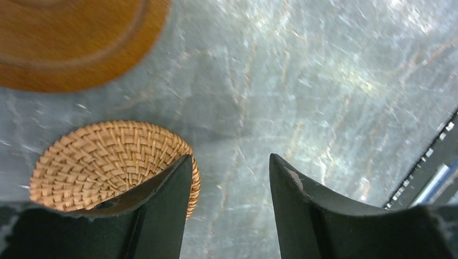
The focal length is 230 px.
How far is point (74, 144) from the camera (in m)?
0.124
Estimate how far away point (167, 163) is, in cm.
14.3
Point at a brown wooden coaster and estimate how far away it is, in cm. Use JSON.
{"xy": [73, 41], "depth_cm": 10.3}
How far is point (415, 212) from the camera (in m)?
0.036
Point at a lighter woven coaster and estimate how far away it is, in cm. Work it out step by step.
Position in the image: (112, 154)
Endpoints: (30, 196), (164, 129)
Apparent size = √((164 − 30)² + (196 − 129)²) = 150 px
Physical size ≈ 8.0 cm
Depth = focal length × physical size / apparent size = 230 × 8.0 / 150 = 12.3 cm
